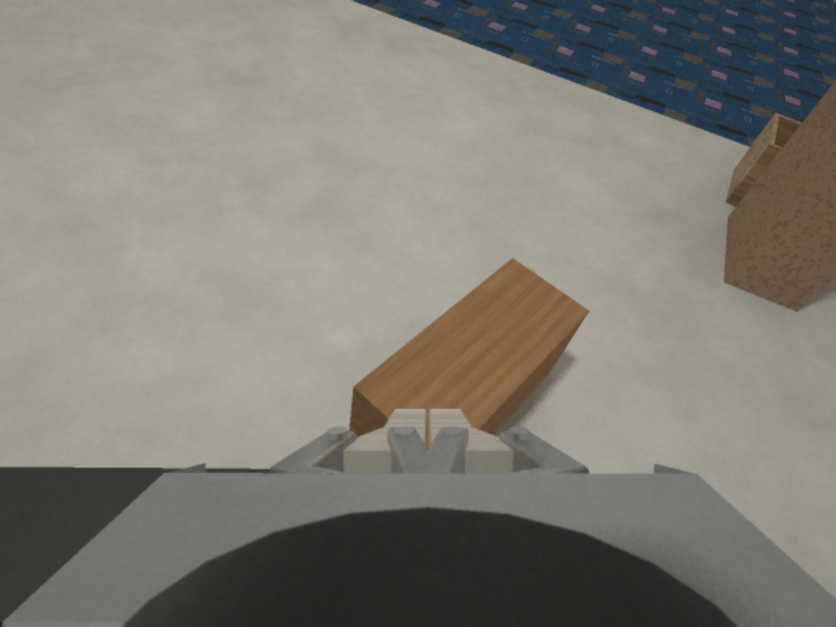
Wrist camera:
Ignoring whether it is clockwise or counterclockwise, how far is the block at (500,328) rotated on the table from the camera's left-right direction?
About 48°.
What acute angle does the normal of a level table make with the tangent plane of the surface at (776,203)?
About 0°.
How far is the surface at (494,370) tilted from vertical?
About 90°.
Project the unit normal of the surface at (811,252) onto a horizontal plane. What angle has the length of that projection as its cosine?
About 0°.
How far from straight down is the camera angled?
About 40°.
